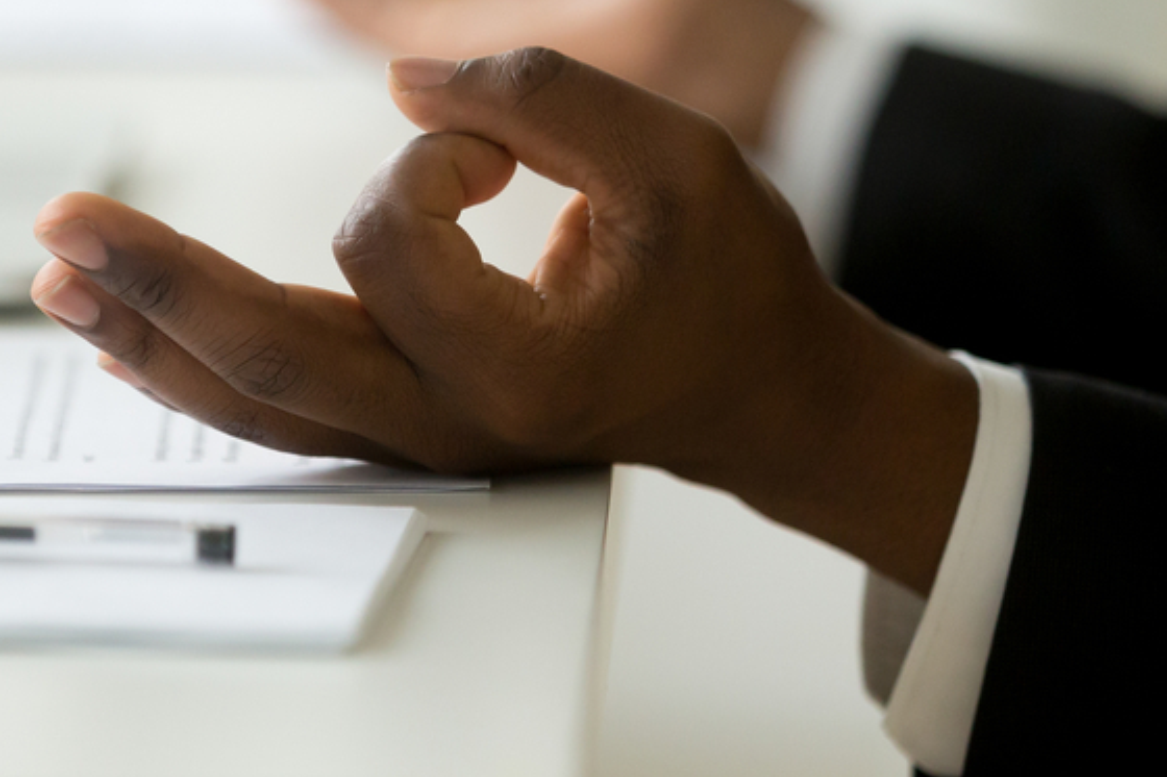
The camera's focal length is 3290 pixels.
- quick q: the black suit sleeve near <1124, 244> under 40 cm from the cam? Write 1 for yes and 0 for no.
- 0
